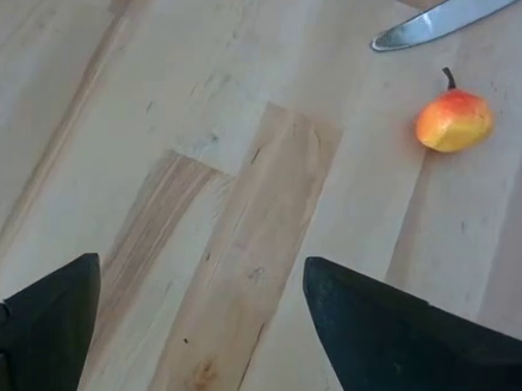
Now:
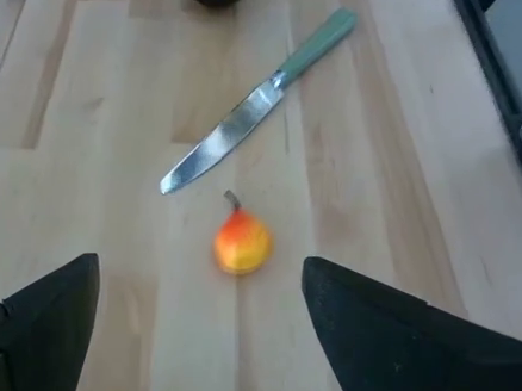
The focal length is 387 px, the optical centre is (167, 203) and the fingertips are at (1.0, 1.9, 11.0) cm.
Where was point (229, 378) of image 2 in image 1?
[389, 243]
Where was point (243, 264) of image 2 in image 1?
[444, 142]
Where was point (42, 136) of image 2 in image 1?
out of view
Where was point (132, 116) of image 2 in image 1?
out of view
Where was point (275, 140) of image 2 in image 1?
[515, 33]
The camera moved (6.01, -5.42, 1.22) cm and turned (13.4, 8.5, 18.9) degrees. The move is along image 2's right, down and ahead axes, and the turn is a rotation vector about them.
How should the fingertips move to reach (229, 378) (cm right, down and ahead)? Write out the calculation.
Same point in image 1: (389, 243)
Lens distortion: small
Corrected for the turn = (389, 243) rotated by (-13.4, -8.5, -18.9) degrees = (339, 267)
Parallax in y = 267 - 378 = -111 px
Pixels from centre = 267 - 203 = 64 px
Depth = (focal length * move down - pixels from centre * move ahead) / parallax = (387 * (-5.42) - 64 * 1.22) / (-111) = (-2097.54 - 78.08) / (-111) = -2175.62 / (-111) = 19.6 cm
Right of the camera = (x - centre x) * depth / focal length = (229 - 167) * 19.6 / 387 = 3.1 cm
Down from the camera = (y - centre y) * depth / focal length = (378 - 203) * 19.6 / 387 = 8.9 cm
Offset = (right, down, depth) - fingertips = (3.1, 8.9, 19.6) - (1.0, 1.9, 11.0) = (2.1, 7.0, 8.6) cm
Between the fingers? no
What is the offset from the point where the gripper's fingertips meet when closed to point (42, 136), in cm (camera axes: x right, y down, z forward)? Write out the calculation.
Same point in image 1: out of view, so can't triangulate
Estimated depth ≈ 25.7 cm
Right of the camera = (x - centre x) * depth / focal length = (42 - 167) * 25.7 / 387 = -8.3 cm
Down from the camera = (y - centre y) * depth / focal length = (136 - 203) * 25.7 / 387 = -4.4 cm
Offset = (right, down, depth) - fingertips = (-8.3, -4.4, 25.7) - (1.0, 1.9, 11.0) = (-9.3, -6.3, 14.7) cm
Between the fingers? no
